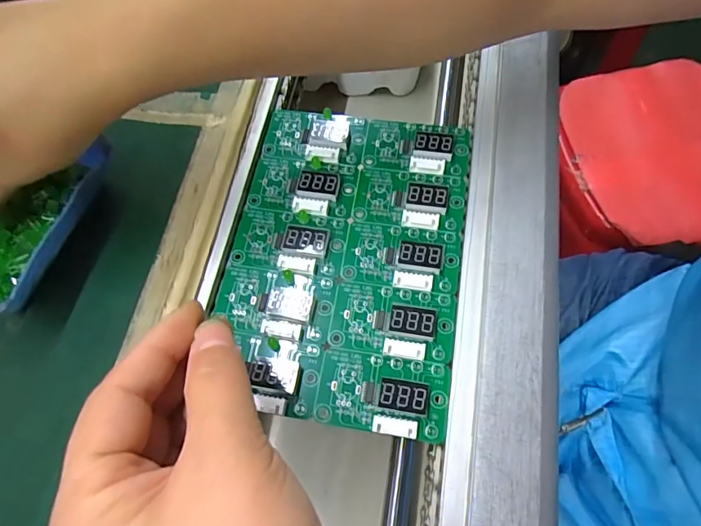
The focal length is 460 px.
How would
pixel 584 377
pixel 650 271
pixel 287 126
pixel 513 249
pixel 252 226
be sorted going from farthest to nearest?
pixel 650 271 > pixel 584 377 > pixel 287 126 > pixel 252 226 > pixel 513 249

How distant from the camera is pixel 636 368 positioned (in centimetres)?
32.5

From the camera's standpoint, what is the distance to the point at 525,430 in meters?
0.201

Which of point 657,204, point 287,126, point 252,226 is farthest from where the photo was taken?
point 657,204

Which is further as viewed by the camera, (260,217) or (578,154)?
(578,154)

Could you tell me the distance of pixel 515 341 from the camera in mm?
218

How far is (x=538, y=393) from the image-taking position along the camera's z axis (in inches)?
8.22

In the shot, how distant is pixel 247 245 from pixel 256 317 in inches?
1.70

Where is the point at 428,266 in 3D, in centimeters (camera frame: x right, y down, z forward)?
(4.1, 0.2, 24.1)

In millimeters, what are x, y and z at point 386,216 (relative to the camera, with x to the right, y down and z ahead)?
(20, -27, 262)

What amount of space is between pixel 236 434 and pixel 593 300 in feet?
1.142

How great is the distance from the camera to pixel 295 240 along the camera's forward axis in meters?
0.256

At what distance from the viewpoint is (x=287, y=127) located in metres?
0.292

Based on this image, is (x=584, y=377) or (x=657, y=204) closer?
(x=584, y=377)

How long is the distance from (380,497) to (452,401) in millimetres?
131

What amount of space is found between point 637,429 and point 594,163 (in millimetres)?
425

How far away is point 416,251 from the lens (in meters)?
0.244

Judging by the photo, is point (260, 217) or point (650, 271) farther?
point (650, 271)

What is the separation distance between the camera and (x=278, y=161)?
0.922 feet

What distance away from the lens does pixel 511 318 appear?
223 millimetres

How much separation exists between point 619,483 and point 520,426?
0.160 meters

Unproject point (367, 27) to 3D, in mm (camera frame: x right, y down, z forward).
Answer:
(7, -104, 203)
